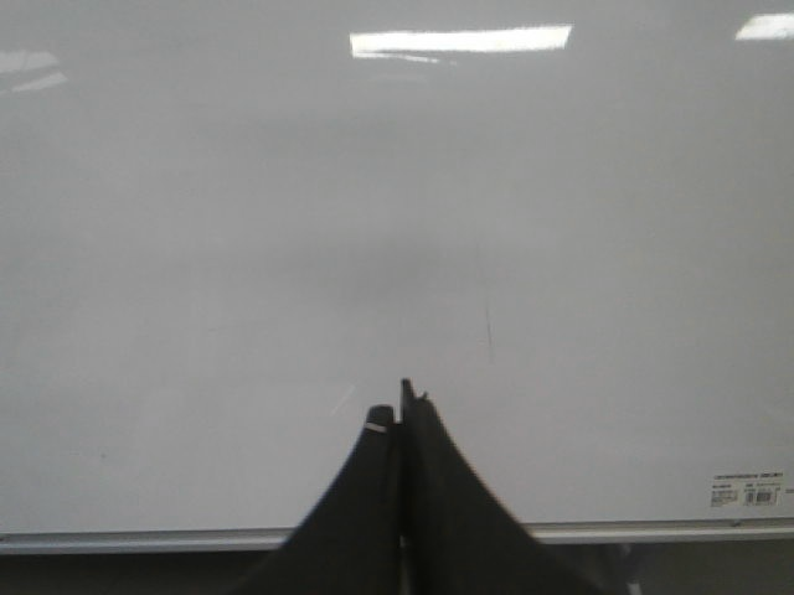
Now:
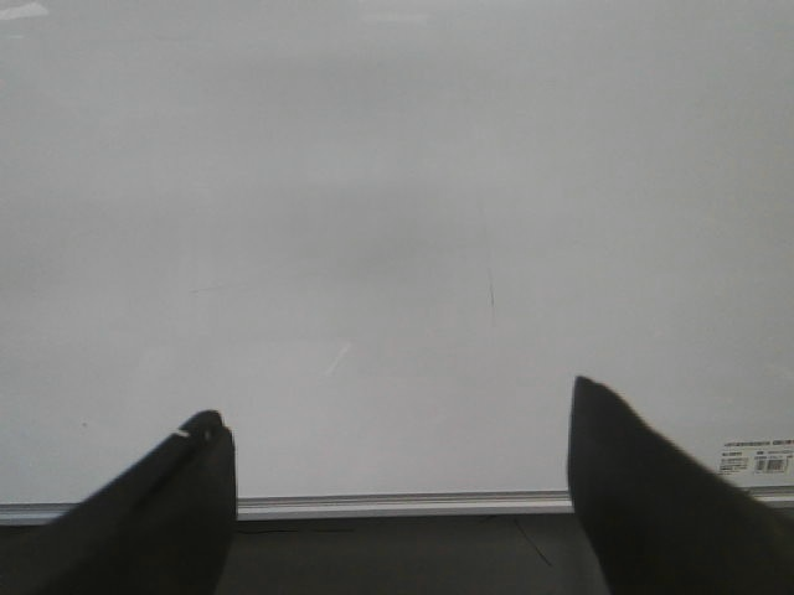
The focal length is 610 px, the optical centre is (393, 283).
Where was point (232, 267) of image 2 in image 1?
[238, 311]
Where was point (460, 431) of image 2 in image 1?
hidden
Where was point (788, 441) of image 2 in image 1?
[775, 474]
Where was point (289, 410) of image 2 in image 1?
[291, 450]
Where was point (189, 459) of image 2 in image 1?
on the gripper
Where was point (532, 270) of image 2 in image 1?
[521, 310]
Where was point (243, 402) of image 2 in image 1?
[247, 442]
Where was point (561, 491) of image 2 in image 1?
[557, 527]
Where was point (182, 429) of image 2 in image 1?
on the gripper
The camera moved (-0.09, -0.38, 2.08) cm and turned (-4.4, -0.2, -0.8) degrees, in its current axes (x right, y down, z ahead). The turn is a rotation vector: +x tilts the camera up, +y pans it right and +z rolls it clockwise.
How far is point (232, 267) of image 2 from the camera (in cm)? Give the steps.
Same point in image 1: (238, 311)
Lens distortion: small
Without the rotation = (238, 311) rotated by (4.4, 0.2, 0.8) degrees = (240, 262)
Shift in x = 240 - 232 = 8 px, too small to triangulate
Estimated depth ≈ 35.9 cm
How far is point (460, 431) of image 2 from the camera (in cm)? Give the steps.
Same point in image 1: hidden, so can't triangulate
Estimated depth ≈ 40.1 cm
